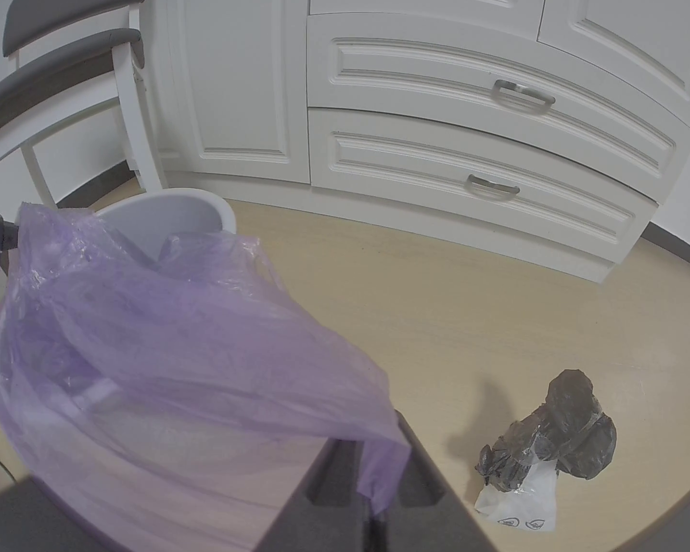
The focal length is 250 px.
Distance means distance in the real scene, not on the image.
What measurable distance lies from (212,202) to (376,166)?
391 millimetres

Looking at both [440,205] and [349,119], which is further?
[440,205]

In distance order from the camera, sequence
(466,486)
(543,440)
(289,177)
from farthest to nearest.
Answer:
(289,177) > (466,486) > (543,440)

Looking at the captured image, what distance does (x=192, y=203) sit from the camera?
0.686 feet

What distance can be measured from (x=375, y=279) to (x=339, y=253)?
0.10 metres

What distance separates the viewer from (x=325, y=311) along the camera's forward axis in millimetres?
421

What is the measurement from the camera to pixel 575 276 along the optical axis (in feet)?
1.57

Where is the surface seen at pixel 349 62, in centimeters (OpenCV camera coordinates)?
(0.0, -38.7, 37.2)

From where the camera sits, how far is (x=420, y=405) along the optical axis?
303mm

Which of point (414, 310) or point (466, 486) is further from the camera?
point (414, 310)

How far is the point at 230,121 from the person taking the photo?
527 mm

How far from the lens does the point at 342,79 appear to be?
397mm

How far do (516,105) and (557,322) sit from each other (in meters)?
0.42

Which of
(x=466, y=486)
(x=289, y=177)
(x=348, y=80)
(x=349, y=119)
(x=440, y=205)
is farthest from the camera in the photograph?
(x=289, y=177)

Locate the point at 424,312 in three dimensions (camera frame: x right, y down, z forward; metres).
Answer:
(0.138, 0.063, 0.418)

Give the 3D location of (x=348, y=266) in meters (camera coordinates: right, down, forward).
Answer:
(0.007, -0.020, 0.501)

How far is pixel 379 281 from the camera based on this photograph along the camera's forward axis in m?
0.47

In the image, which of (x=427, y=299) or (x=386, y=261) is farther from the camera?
(x=386, y=261)

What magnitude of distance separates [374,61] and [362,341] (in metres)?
0.48

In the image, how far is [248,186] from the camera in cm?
65.6

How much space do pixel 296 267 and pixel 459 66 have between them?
1.553 ft

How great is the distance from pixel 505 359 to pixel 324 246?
0.42 m

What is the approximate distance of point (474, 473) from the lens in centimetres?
23.0
